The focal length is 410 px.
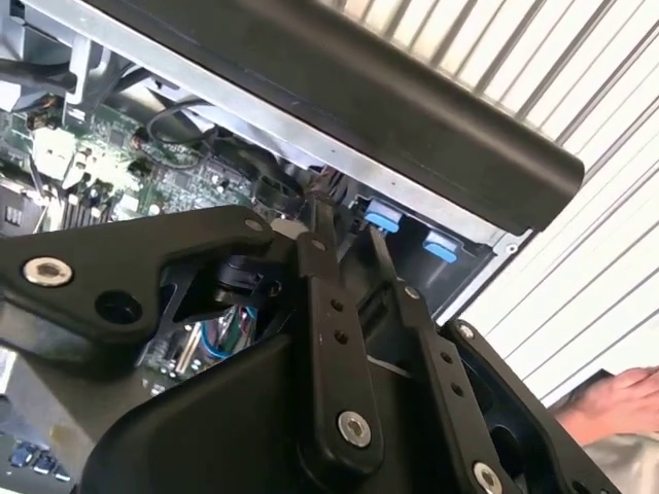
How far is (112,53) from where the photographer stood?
0.188m

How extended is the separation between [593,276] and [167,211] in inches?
15.39

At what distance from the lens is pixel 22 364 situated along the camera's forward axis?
0.064m

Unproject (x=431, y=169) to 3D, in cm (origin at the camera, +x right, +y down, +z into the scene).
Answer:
(4.1, -3.0, 16.2)

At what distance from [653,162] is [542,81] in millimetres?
114

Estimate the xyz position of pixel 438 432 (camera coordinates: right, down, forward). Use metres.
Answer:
(0.020, 0.034, 0.074)

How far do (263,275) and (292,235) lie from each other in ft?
0.063

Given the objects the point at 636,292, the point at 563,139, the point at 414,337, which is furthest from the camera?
the point at 636,292

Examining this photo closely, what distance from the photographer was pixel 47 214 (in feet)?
1.215

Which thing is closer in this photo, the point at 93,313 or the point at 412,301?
the point at 93,313

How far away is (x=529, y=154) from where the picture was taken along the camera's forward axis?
0.160m

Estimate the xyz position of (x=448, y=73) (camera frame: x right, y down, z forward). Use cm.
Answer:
(8.7, -12.4, 29.3)

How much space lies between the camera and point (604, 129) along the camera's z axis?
0.997 feet

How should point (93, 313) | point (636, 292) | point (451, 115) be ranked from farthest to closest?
1. point (636, 292)
2. point (451, 115)
3. point (93, 313)

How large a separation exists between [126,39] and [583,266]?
1.274 feet

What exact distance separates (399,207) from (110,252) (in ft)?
0.442

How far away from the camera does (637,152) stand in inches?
12.21

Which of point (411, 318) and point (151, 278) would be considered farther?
point (411, 318)

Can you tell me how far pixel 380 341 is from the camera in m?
0.112

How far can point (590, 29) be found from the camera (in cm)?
27.1

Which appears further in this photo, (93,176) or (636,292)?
(636,292)

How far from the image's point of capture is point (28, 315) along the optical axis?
2.40 inches

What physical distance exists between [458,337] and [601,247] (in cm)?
31.9
